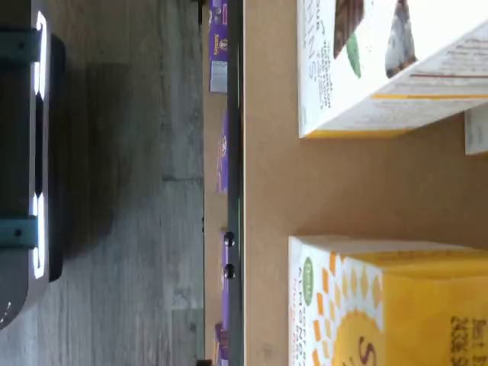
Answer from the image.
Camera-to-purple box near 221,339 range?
about 79.7 cm
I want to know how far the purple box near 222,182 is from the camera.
about 74.1 cm
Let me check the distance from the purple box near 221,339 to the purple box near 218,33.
about 50.5 cm
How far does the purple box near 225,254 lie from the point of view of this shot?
about 71.7 cm
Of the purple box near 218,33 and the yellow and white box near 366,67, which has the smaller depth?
the yellow and white box
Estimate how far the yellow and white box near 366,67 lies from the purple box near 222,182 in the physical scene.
about 59.8 cm
